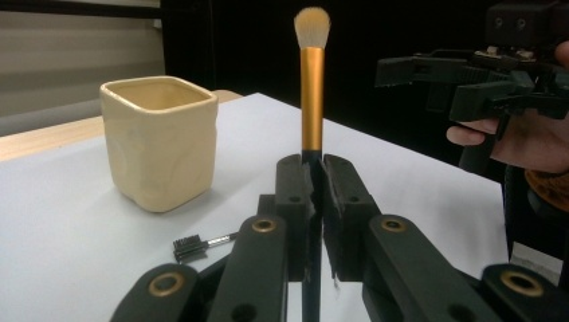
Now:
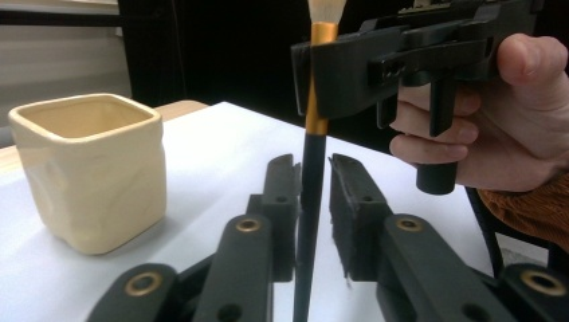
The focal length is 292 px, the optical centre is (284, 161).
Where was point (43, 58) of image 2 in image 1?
[89, 46]
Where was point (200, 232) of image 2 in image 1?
[241, 203]
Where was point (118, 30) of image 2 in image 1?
[157, 22]
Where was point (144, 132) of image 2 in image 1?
[205, 109]
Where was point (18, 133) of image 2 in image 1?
[107, 105]
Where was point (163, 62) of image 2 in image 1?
[196, 54]
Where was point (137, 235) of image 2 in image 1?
[188, 200]
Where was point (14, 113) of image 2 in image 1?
[103, 87]
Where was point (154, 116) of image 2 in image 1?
[212, 97]
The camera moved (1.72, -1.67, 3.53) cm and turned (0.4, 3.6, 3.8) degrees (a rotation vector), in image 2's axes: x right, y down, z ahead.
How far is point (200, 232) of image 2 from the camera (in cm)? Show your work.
In image 1: (241, 203)
Lens distortion: small
With the camera's turn undone = (241, 203) rotated by (-0.4, -3.6, -3.8) degrees = (225, 209)
Parallax in x = 225 - 200 = 25 px
Pixels from centre = 225 - 284 = -59 px
Depth = (focal length * move right - pixels from centre * move ahead) / parallax = (292 * 1.72 - (-59) * 3.53) / 25 = (502.24 - (-208.27)) / 25 = 710.51 / 25 = 28.4 cm
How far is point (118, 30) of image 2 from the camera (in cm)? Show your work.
In image 1: (157, 22)
Lens distortion: small
With the camera's turn undone = (157, 22) rotated by (-0.4, -3.6, -3.8) degrees = (126, 30)
Parallax in x = 126 - 118 = 8 px, too small to triangulate
Depth ~ 147.5 cm
